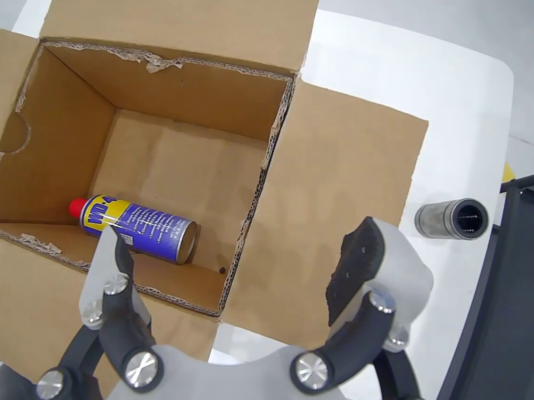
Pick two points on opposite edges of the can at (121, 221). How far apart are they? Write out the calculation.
Physical size ≈ 19.8 cm
Edges: (70, 204), (193, 245)
Apparent size = √((193 − 70)² + (245 − 204)²) = 130 px
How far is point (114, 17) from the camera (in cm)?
22.3
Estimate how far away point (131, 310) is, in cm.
7.9
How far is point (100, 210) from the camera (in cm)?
31.1
